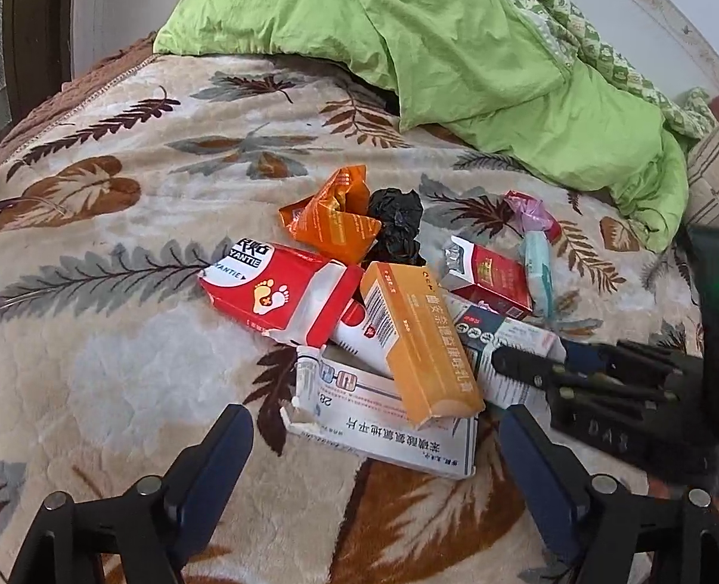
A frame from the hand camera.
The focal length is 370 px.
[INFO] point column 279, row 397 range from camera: 8in
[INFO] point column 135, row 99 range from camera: 15in
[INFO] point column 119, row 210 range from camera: 10in
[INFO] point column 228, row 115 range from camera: 15in
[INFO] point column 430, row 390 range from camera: 7in
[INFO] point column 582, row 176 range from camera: 22in
